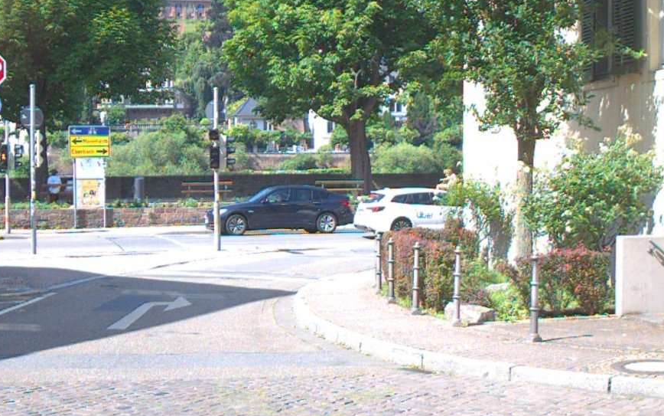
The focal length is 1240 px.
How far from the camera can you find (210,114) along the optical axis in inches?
1285

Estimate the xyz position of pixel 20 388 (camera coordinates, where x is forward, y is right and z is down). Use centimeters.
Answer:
(1027, -264, 146)

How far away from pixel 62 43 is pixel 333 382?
136ft

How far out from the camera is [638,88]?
17.9 metres

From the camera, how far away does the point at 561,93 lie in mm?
17259

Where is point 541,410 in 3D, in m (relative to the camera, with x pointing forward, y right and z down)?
(9.62, 1.59, 1.47)

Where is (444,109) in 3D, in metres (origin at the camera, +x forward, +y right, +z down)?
(53.83, 4.75, -3.97)

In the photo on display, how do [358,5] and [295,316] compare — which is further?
[358,5]

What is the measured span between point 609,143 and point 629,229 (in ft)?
4.79

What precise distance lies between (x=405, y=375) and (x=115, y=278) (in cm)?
1300

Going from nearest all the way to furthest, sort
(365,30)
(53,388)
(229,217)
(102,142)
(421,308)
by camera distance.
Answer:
(53,388)
(421,308)
(229,217)
(102,142)
(365,30)

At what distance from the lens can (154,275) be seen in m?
24.5

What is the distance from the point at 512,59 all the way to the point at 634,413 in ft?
26.8

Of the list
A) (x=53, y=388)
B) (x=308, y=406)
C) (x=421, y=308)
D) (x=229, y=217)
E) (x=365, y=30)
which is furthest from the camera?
(x=365, y=30)

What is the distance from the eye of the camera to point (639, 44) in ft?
57.8

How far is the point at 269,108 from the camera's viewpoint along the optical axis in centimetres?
5819

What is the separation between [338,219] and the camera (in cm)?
4133

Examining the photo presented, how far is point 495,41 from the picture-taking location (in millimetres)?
16928

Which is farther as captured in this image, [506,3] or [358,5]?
[358,5]

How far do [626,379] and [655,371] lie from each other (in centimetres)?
26

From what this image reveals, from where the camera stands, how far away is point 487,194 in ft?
74.2

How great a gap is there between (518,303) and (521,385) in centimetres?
473
